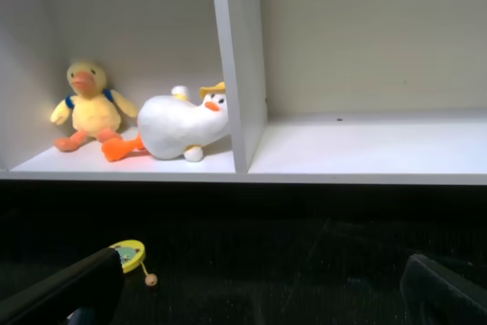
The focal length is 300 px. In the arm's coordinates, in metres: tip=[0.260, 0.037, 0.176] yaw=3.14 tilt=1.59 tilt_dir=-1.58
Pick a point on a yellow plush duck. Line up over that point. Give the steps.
Yellow plush duck: at (90, 107)
Going straight down, the gripper lands: below the picture
Gap right in the picture ≈ -0.254 m
Gap up in the picture ≈ 0.329 m
Picture right, in the arm's axes = (cos(yaw), sin(yaw)) = (cos(3.14), sin(3.14)) = (-1.000, 0.002)
Picture up, in the arm's axes = (-sin(yaw), cos(yaw)) = (-0.002, -1.000)
Move = gap right × picture right + gap up × picture up = -0.254 × (-1.000, 0.002) + 0.329 × (-0.002, -1.000) = (0.253, -0.330) m
Goal = tip + move = (0.260, 0.037) + (0.253, -0.330) = (0.513, -0.293) m
Length of the move = √(0.253² + (-0.330)²) = 0.416 m
Already lined up (within 0.02 m)? 0.416 ≥ 0.02, so no
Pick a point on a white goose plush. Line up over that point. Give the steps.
White goose plush: at (180, 126)
Going straight down, the gripper lands: below the picture
Gap right in the picture ≈ -0.100 m
Gap up in the picture ≈ 0.240 m
Picture right, in the arm's axes = (cos(yaw), sin(yaw)) = (cos(3.14), sin(3.14)) = (-1.000, 0.002)
Picture up, in the arm's axes = (-sin(yaw), cos(yaw)) = (-0.002, -1.000)
Move = gap right × picture right + gap up × picture up = -0.100 × (-1.000, 0.002) + 0.240 × (-0.002, -1.000) = (0.100, -0.240) m
Goal = tip + move = (0.260, 0.037) + (0.100, -0.240) = (0.360, -0.203) m
Length of the move = √(0.100² + (-0.240)²) = 0.260 m
Already lined up (within 0.02 m)? 0.260 ≥ 0.02, so no
